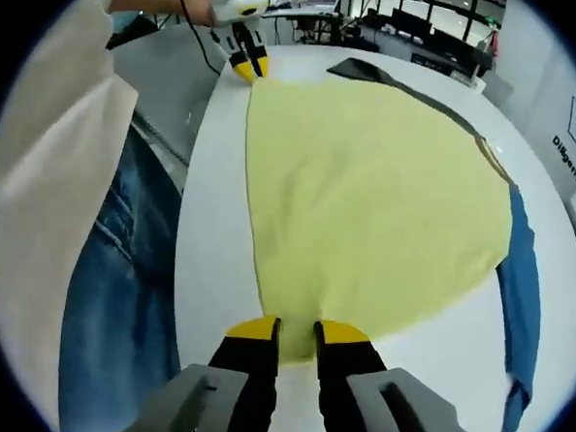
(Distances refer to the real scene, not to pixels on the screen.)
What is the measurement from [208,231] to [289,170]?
8.2 centimetres

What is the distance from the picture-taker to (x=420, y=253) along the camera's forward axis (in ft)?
0.431

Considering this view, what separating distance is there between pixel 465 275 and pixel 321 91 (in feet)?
0.950

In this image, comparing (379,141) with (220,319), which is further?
(379,141)

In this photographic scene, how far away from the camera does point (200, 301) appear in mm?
118

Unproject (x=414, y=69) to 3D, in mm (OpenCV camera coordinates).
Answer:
(399, -484, 438)

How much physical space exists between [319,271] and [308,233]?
2.8 cm

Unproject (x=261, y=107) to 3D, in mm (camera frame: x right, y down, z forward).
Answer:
(-34, -139, 233)

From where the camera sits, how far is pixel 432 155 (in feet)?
0.634

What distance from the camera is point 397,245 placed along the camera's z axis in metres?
0.135

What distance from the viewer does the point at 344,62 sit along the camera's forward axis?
343 millimetres

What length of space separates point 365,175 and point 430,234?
0.077m

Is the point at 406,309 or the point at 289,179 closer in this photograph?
the point at 406,309

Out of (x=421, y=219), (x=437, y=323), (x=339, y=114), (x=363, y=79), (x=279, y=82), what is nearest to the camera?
(x=437, y=323)

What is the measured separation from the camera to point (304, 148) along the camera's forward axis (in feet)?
0.615

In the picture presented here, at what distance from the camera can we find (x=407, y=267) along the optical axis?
126mm

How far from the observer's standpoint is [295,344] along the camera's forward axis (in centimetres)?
10.4

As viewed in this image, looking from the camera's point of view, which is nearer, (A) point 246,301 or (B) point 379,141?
(A) point 246,301

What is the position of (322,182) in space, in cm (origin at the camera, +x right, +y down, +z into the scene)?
(2.8, -2.7, 16.4)

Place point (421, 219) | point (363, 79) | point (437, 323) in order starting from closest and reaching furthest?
1. point (437, 323)
2. point (421, 219)
3. point (363, 79)

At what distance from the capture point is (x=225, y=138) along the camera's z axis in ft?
0.658

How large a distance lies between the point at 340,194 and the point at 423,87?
17.28 inches

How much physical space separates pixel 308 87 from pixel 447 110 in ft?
0.902
